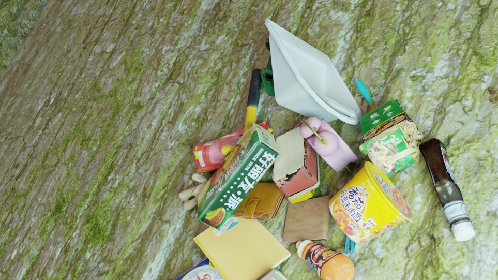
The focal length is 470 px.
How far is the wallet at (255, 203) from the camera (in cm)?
111.1
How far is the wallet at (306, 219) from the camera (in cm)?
103.7
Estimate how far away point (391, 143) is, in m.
0.918
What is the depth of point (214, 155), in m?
1.187
